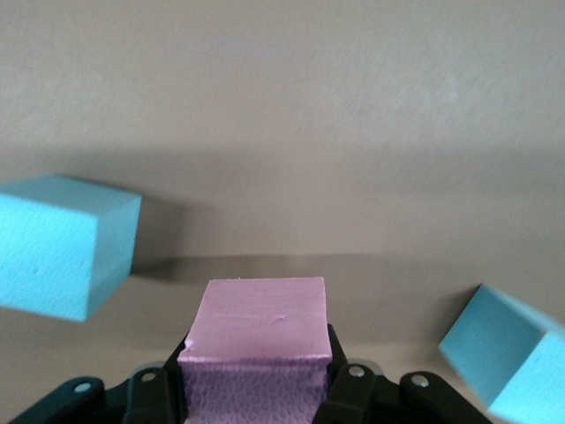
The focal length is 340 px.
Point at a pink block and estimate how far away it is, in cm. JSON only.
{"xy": [253, 361], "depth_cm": 11.6}
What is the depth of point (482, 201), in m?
0.236
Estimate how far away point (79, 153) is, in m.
0.217
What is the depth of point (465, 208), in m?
0.236
